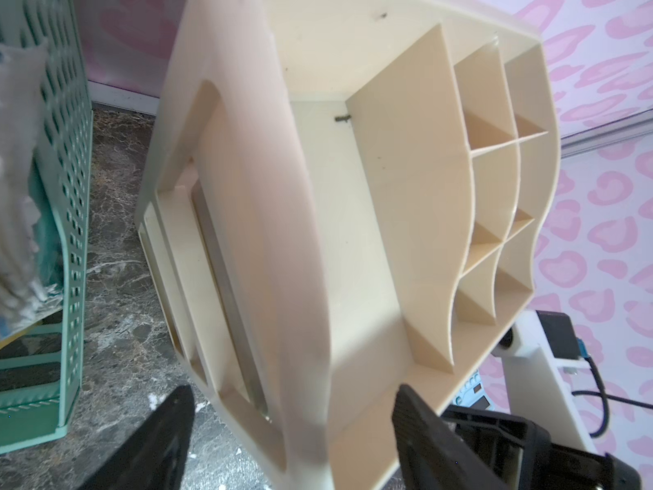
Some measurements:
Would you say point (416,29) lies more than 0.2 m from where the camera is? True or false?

false

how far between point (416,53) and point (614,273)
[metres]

around 0.697 m

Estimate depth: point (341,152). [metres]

around 0.147 m

